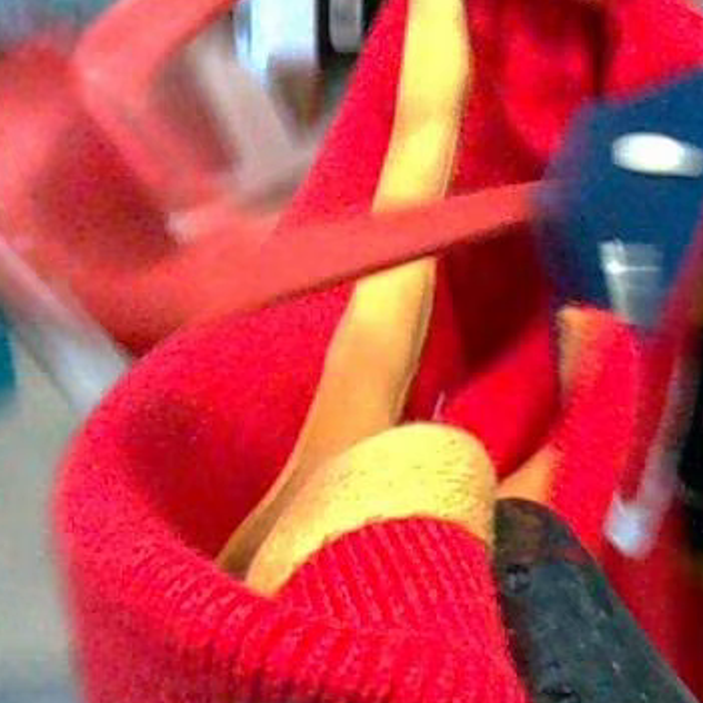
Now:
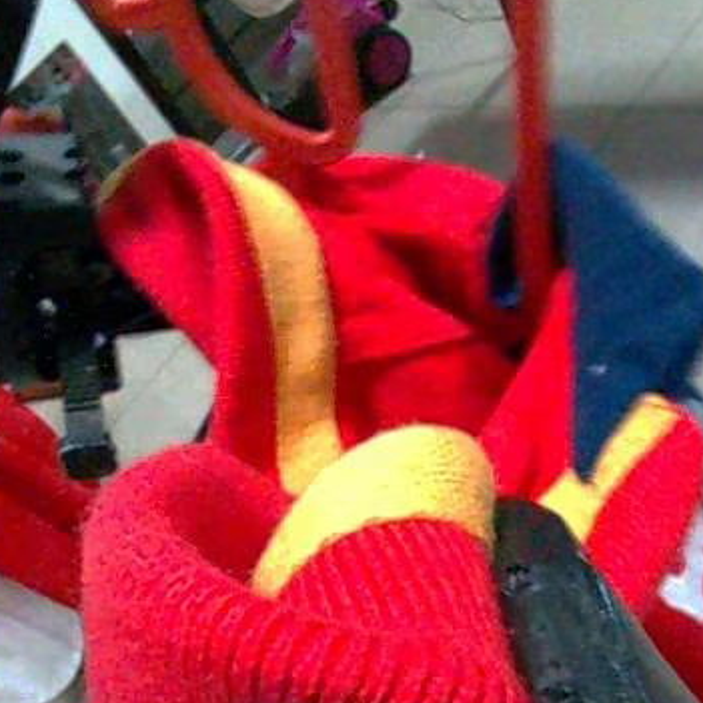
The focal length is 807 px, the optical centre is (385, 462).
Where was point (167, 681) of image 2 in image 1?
on the gripper
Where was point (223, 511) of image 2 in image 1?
on the gripper
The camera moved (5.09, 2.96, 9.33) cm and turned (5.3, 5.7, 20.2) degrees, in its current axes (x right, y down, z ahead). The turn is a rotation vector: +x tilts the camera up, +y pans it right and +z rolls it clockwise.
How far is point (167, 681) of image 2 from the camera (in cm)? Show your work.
Same point in image 1: it moves with the camera, so can't triangulate
Estimated depth ≈ 6.2 cm
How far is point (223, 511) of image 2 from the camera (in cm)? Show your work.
Same point in image 1: it moves with the camera, so can't triangulate
Estimated depth ≈ 8.4 cm
